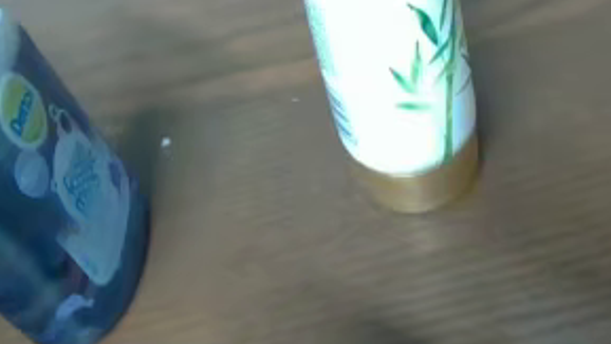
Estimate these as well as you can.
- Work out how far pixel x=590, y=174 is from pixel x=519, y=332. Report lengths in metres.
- That's roughly 0.068 m.
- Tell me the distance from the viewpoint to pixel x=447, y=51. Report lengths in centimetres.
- Around 19.9 cm.
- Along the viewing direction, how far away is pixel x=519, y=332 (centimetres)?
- I'd say 21.1 cm.
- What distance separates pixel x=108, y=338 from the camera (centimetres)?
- About 25.4 cm from the camera.
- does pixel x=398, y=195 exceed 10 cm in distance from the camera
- yes
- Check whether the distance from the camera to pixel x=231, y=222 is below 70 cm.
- yes
